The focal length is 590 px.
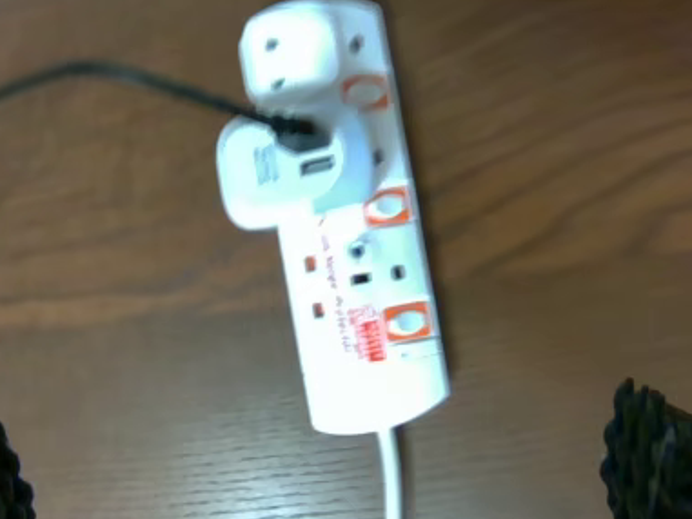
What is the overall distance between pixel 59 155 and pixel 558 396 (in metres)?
0.30

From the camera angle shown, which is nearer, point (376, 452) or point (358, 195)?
point (358, 195)

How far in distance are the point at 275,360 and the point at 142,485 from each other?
0.11 m

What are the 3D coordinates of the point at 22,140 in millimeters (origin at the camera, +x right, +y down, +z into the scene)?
(-190, -70, 330)

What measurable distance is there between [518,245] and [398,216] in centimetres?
6.2

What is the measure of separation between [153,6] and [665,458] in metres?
0.33

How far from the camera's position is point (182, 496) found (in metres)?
0.32

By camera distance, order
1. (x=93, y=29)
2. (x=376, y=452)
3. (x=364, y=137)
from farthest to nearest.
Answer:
(x=93, y=29) → (x=376, y=452) → (x=364, y=137)

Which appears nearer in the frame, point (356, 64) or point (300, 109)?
point (300, 109)

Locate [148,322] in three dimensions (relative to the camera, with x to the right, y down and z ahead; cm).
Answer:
(-11.0, 3.5, 31.9)

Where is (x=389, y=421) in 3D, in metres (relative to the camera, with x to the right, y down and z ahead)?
(0.020, 0.075, 0.275)

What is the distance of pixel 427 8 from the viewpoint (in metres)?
0.30

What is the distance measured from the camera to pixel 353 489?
30.3 cm

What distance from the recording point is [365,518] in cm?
30.2

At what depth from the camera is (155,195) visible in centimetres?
31.8

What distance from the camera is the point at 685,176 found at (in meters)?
0.28

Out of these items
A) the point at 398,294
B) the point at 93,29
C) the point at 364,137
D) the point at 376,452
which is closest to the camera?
the point at 364,137

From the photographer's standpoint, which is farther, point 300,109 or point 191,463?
point 191,463

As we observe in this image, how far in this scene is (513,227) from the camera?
0.958 ft

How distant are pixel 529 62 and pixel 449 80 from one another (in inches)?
1.49

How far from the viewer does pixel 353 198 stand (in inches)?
9.89

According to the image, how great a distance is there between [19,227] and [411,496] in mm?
265

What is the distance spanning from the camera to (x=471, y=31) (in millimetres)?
293
